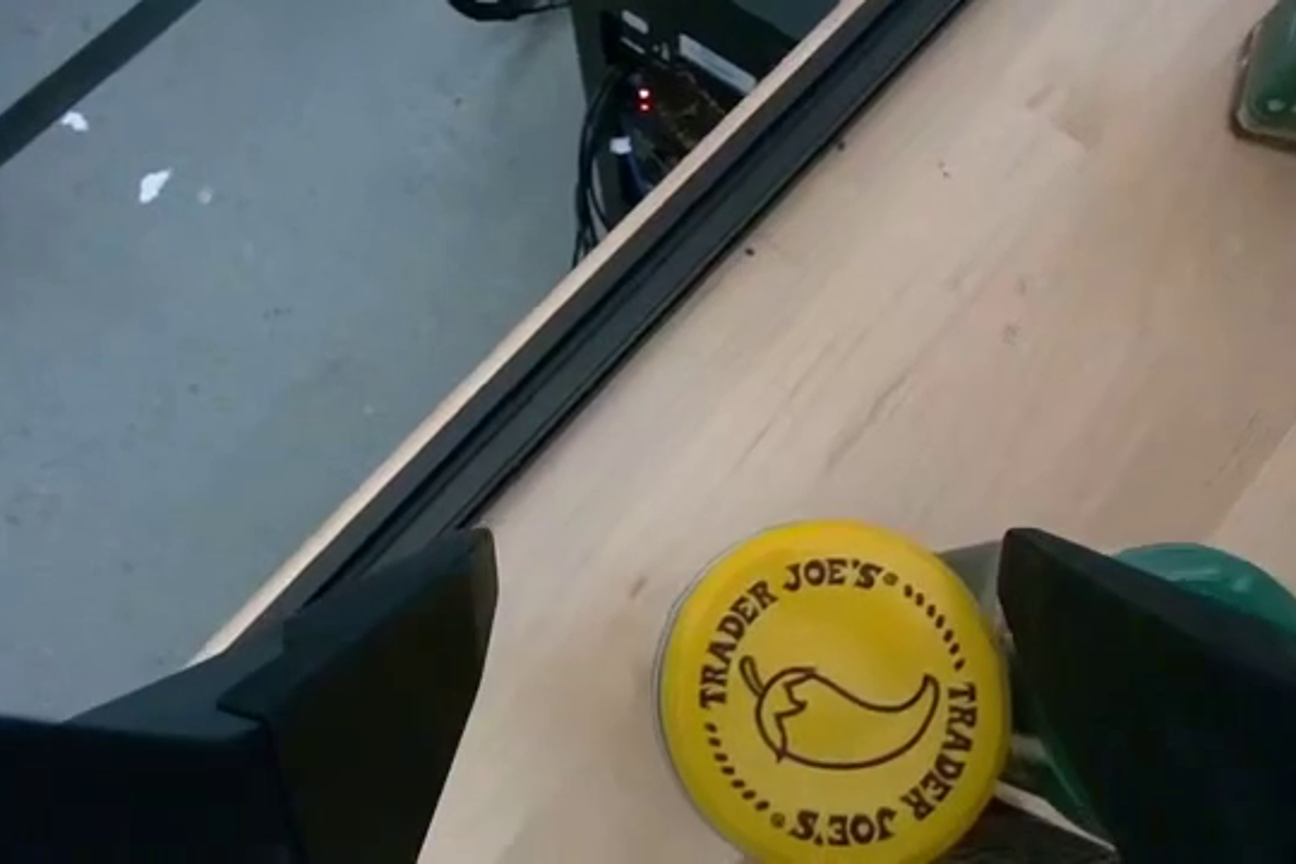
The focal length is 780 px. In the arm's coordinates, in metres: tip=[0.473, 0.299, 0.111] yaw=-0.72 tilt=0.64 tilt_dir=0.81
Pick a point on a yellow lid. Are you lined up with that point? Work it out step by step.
Yellow lid: at (829, 675)
Where the gripper would land if lowered vertically: (745, 575)
Error right in the picture: about 0.010 m
Error up in the picture: about -0.013 m
Picture right, in the arm's axes = (cos(yaw), sin(yaw)) = (cos(-0.72), sin(-0.72)) = (0.752, -0.659)
Picture up, in the arm's axes = (-sin(yaw), cos(yaw)) = (0.659, 0.752)
Move = error right * picture right + error up * picture up = 0.010 * (0.752, -0.659) + (-0.013) * (0.659, 0.752) = (-0.001, -0.016) m
Target = tip + move = (0.473, 0.299) + (-0.001, -0.016) = (0.472, 0.283) m
Distance to move = sqrt((-0.001)^2 + (-0.016)^2) = 0.016 m
Lined up (within 0.02 m)? 0.016 < 0.02, so yes
